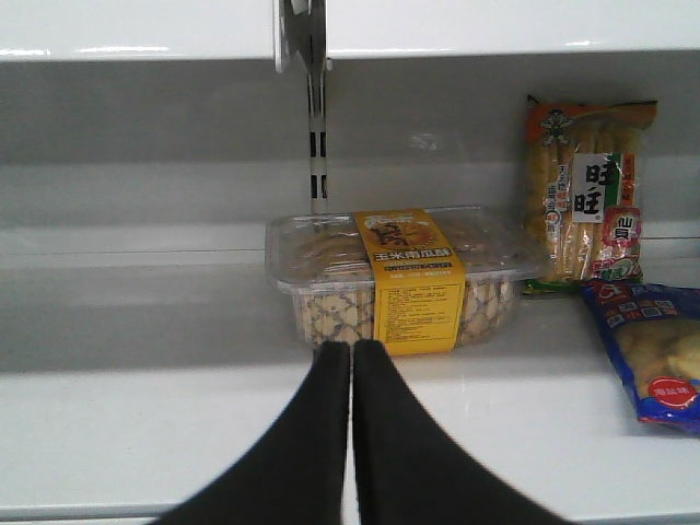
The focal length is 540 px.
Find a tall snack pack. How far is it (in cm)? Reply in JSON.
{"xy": [582, 207], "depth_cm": 54.7}
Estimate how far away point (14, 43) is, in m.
0.212
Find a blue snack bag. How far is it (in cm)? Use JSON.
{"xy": [648, 322], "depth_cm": 45.6}
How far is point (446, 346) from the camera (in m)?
0.466
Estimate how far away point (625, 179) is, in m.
0.543
